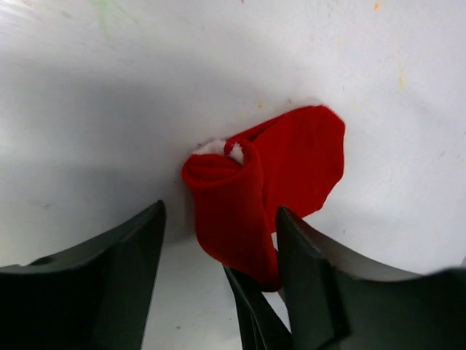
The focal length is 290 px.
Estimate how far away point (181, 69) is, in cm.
13.6
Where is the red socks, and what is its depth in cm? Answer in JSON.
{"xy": [247, 197], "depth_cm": 13.9}
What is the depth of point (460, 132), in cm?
32.2
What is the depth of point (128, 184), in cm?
14.1
